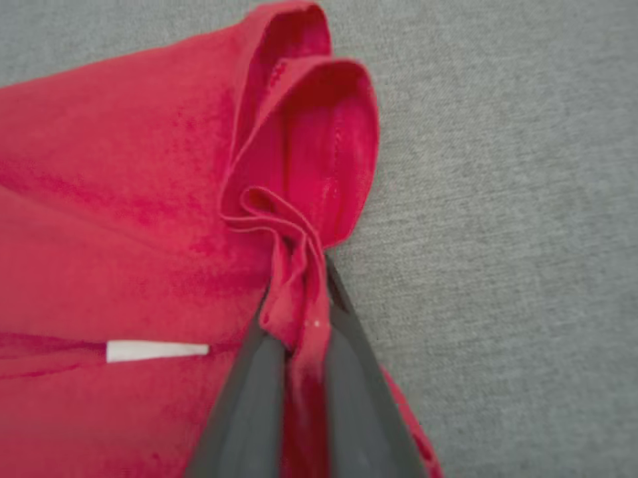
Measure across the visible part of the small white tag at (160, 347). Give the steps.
True size ~ 2.8 cm
Edges: (106, 352), (205, 344)
Apparent size = sqrt((205 - 106)**2 + (352 - 344)**2) = 99 px
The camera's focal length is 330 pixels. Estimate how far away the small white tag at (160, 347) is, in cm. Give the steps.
Distance from the camera = focal length * true size / apparent size = 330 * 2.8 / 99 = 9.3 cm
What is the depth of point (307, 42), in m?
0.102
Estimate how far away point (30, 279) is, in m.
0.092
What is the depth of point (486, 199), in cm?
9.8
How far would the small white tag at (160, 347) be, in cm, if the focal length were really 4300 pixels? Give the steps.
Distance from the camera = focal length * true size / apparent size = 4300 * 2.8 / 99 = 121.6 cm
